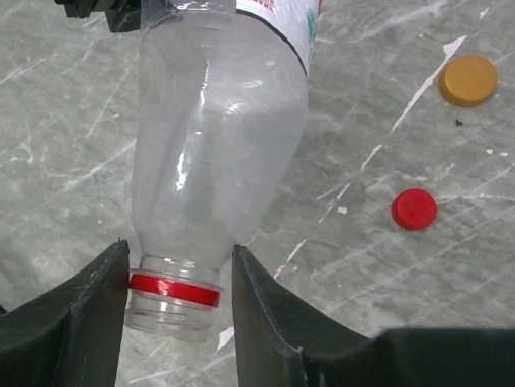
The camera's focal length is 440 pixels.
Taking the top-left corner as the origin, which would have the maximum y pixel coordinate, the red cap at x=413, y=207 or the orange cap at x=469, y=75?
A: the red cap B: the orange cap
A
From the camera's viewpoint, on which side of the small pale translucent plastic bottle at x=228, y=14 is the red cap at x=413, y=207 not located: left or right?
A: right B: left
B
Which direction should the small pale translucent plastic bottle at x=228, y=14 be nudged, right or left, to bring it sideways toward the red cap at x=413, y=207 in the picture?
A: left B: right
B
Relative to the gripper, which way, right or left in the camera view, is the orange cap at x=469, y=75's sideways misalignment?
A: right B: left
A
If rows were numbered upward starting from the bottom edge, which of the small pale translucent plastic bottle at x=228, y=14 or the red cap at x=413, y=207 would be in a higher-numbered row?
A: the small pale translucent plastic bottle B: the red cap
A
